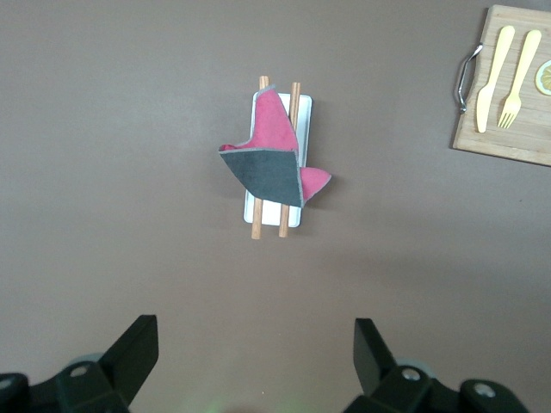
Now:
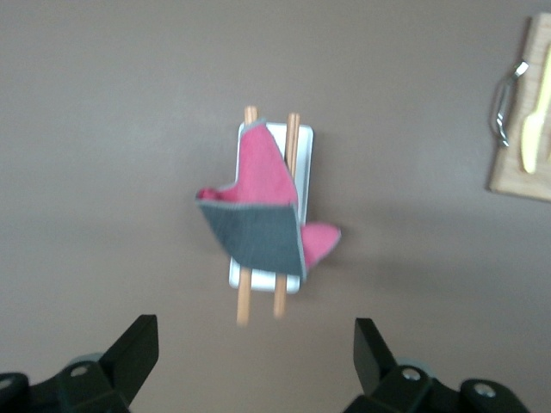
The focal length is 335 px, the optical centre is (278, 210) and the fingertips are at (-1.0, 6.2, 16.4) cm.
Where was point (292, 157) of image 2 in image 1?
[294, 115]
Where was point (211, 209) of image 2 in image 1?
[232, 154]
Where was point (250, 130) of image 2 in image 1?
[263, 93]
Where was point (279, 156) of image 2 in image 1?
[284, 113]
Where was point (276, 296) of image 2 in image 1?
[281, 221]
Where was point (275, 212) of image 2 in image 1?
[281, 155]
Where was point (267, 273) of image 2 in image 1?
[274, 204]
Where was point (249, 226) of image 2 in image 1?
[262, 164]
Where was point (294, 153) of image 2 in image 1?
[296, 113]
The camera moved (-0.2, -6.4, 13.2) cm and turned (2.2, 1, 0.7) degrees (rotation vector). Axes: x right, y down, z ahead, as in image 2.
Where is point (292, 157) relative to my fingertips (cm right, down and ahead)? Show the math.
In image 1: (294, 115)
Lens distortion: small
Without the rotation = (294, 115) rotated by (-2.2, -1, -0.7) degrees = (287, 129)
Parallax in y = 129 - 157 = -28 px
Pixels from centre = 129 - 210 = -81 px
Depth = (focal length * move down - pixels from centre * move ahead) / parallax = (335 * (-6.4) - (-81) * 13.2) / (-28) = (-2144 - (-1069.2)) / (-28) = -1074.8 / (-28) = 38.4 cm
Right of the camera = (x - centre x) * depth / focal length = (292 - 278) * 38.4 / 335 = 1.6 cm
Down from the camera = (y - centre y) * depth / focal length = (157 - 210) * 38.4 / 335 = -6.1 cm
Offset = (right, down, depth) - fingertips = (1.6, -6.1, 38.4) - (-1.0, 6.2, 16.4) = (2.6, -12.3, 22.0) cm
Is that point where the fingertips would close? no
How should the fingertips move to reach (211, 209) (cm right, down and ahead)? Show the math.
In image 1: (232, 154)
Lens distortion: small
Without the rotation = (232, 154) rotated by (-2.2, -1, -0.7) degrees = (226, 168)
Parallax in y = 168 - 209 = -41 px
Pixels from centre = 168 - 210 = -42 px
Depth = (focal length * move down - pixels from centre * move ahead) / parallax = (335 * (-6.4) - (-42) * 13.2) / (-41) = (-2144 - (-554.4)) / (-41) = -1589.6 / (-41) = 38.8 cm
Right of the camera = (x - centre x) * depth / focal length = (211 - 278) * 38.8 / 335 = -7.8 cm
Down from the camera = (y - centre y) * depth / focal length = (209 - 210) * 38.8 / 335 = -0.1 cm
Offset = (right, down, depth) - fingertips = (-7.8, -0.1, 38.8) - (-1.0, 6.2, 16.4) = (-6.8, -6.3, 22.4) cm
Is that point where the fingertips would close? no
